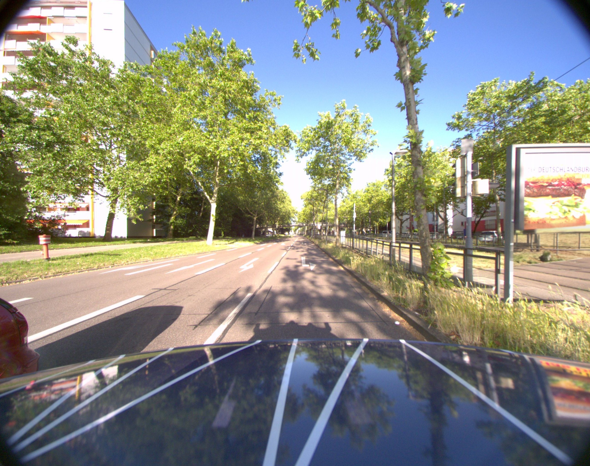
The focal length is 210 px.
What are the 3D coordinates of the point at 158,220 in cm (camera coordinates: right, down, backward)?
(-2348, -253, -3530)

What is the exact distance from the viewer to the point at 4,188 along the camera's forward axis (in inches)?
528

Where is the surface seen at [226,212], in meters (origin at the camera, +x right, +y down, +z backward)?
(-15.65, -5.09, -46.76)

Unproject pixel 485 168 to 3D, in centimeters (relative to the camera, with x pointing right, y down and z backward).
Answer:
(1852, -657, -2025)

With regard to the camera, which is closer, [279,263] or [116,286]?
[116,286]

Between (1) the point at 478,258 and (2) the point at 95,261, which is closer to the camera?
(1) the point at 478,258

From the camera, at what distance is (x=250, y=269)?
33.4ft

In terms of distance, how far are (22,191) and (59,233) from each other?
8136 millimetres

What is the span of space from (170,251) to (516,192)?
63.0 ft

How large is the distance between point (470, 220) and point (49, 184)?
22.3 meters

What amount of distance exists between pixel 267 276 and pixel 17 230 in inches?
752

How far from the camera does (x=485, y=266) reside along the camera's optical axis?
3.70 metres

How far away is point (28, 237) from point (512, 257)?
1017 inches

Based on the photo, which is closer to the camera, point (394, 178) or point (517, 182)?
point (517, 182)

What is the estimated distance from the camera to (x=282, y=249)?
22212 mm

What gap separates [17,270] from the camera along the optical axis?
8.44 meters

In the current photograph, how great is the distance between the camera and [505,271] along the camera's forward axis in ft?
10.9

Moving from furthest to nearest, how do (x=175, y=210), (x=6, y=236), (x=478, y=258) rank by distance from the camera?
(x=175, y=210)
(x=6, y=236)
(x=478, y=258)

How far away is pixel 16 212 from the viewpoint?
46.4ft

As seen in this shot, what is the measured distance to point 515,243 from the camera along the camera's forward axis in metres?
3.19

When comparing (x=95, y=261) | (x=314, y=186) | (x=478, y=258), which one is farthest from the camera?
(x=314, y=186)

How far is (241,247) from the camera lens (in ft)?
84.7

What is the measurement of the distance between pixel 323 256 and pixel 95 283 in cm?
1128
